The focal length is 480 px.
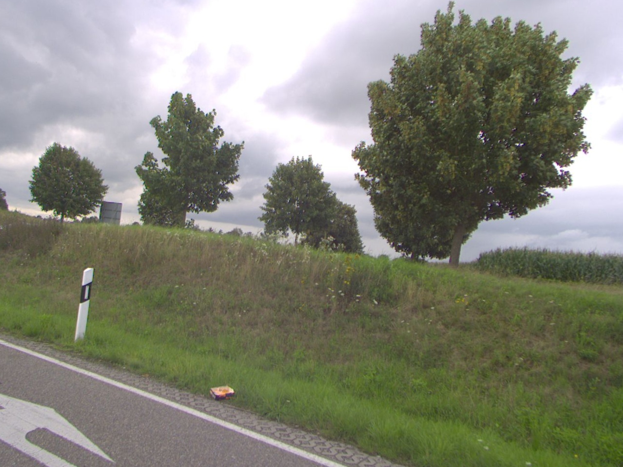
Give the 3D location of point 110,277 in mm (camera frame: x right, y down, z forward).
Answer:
(-4606, 972, 10611)

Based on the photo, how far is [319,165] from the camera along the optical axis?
4313 centimetres

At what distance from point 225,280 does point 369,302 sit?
10.2 feet

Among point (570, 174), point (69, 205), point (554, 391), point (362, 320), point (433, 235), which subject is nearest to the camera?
point (554, 391)

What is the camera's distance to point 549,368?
640 centimetres

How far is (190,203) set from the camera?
750 inches

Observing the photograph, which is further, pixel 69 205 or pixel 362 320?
pixel 69 205

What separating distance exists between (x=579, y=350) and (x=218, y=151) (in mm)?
16909

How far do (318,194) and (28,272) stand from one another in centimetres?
3282

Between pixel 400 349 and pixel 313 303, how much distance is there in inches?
76.8

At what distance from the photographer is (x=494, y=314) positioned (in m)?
7.57

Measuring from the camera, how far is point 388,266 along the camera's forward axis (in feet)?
30.3

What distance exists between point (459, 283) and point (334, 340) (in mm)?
2445

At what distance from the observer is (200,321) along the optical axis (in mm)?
8640

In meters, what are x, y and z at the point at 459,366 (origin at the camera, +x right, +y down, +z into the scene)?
(1.99, 1.74, 6.76)

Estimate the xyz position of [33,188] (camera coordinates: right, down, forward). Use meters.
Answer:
(-33.37, -5.34, 54.85)

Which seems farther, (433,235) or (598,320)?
(433,235)

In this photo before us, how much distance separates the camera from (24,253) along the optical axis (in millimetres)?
12644

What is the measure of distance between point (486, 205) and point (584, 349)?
13.4 meters

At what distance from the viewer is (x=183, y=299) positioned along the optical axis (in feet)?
30.5

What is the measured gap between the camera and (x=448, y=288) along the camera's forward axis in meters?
8.34

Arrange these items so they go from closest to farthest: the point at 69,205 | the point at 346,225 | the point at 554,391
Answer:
the point at 554,391 < the point at 69,205 < the point at 346,225

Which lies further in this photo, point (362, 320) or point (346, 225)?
point (346, 225)
